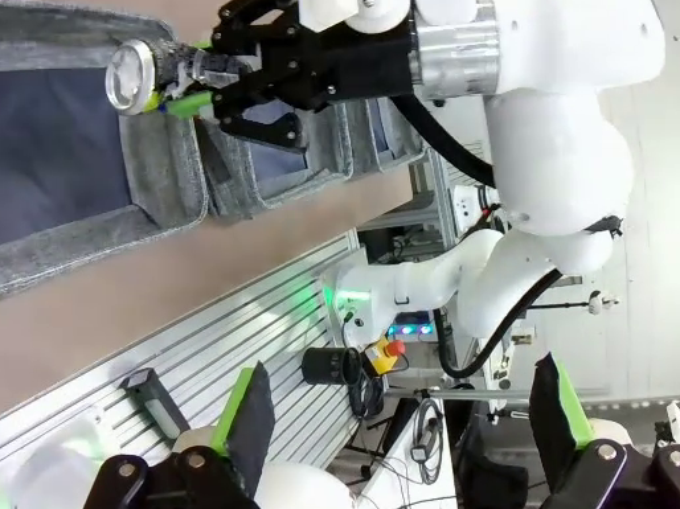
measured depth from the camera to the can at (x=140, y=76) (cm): 28.0
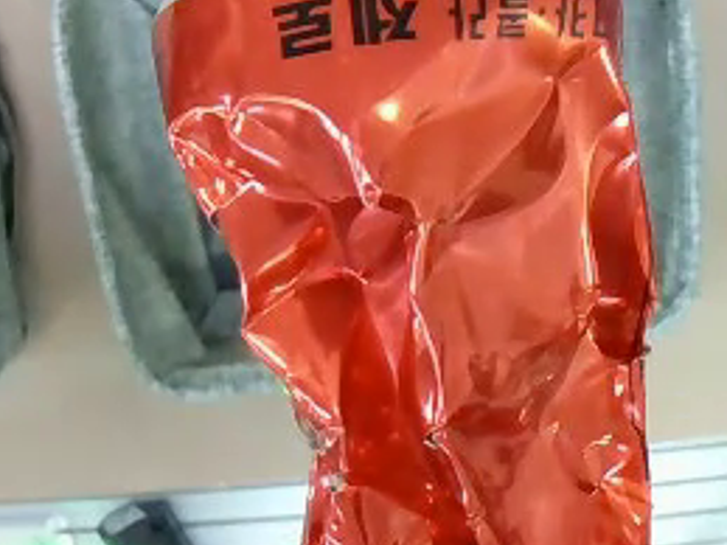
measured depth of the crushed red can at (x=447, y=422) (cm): 9.4
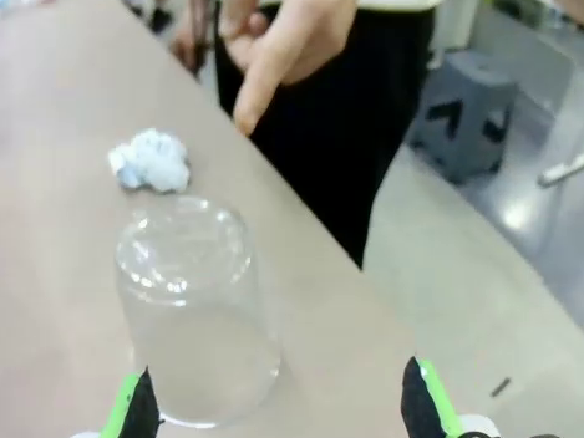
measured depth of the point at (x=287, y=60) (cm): 26.3
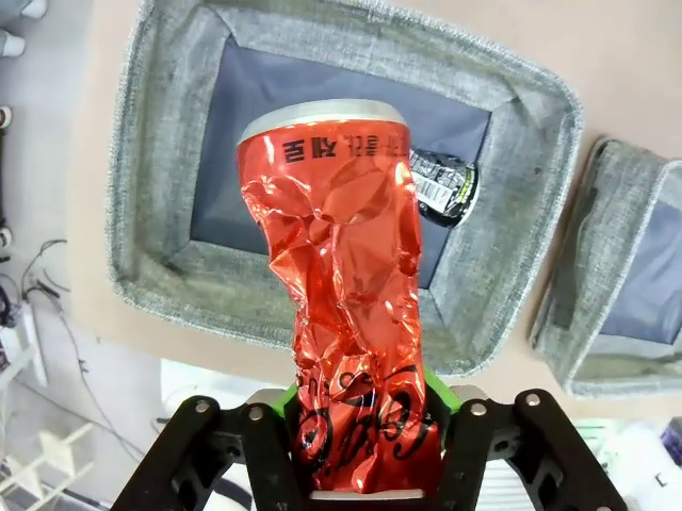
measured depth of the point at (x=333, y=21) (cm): 23.1
